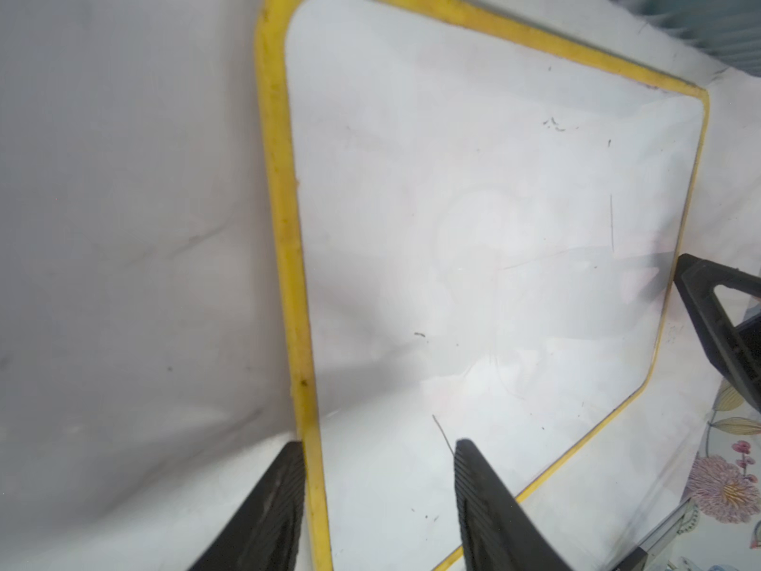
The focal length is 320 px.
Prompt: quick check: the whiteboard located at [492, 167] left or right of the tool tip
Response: Right

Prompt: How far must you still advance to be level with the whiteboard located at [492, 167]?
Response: 5.6 centimeters

